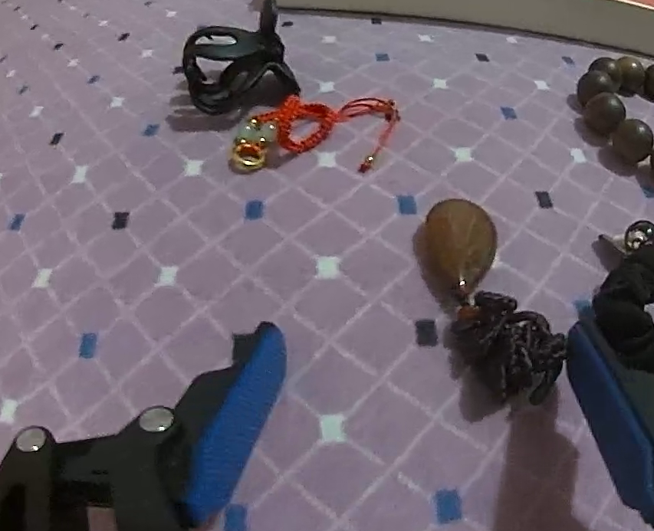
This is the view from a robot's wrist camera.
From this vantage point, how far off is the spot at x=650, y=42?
roughly 22.0cm
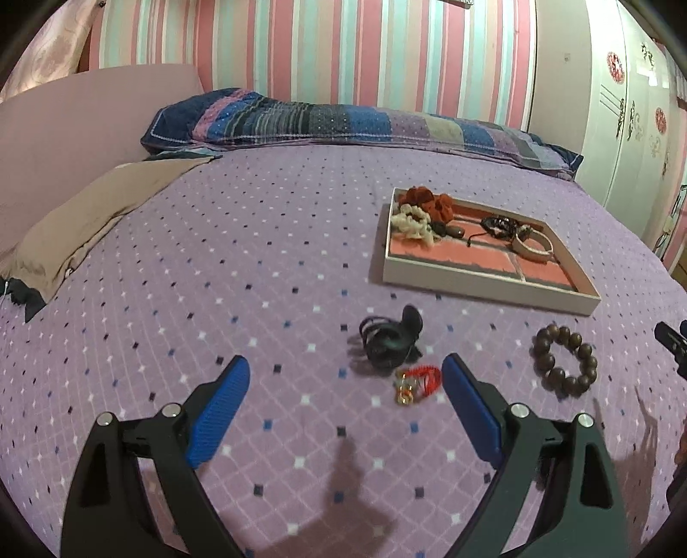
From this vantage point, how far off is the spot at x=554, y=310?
roughly 26.9cm
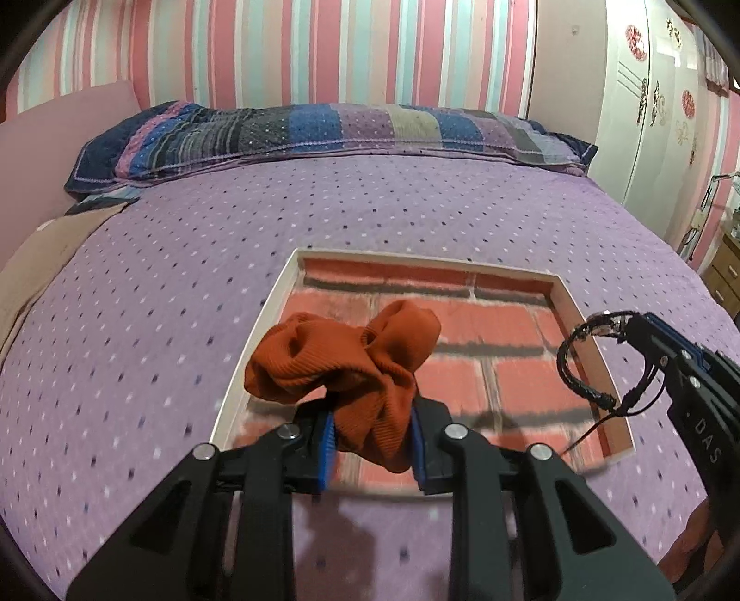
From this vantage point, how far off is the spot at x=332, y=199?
roughly 50.6cm
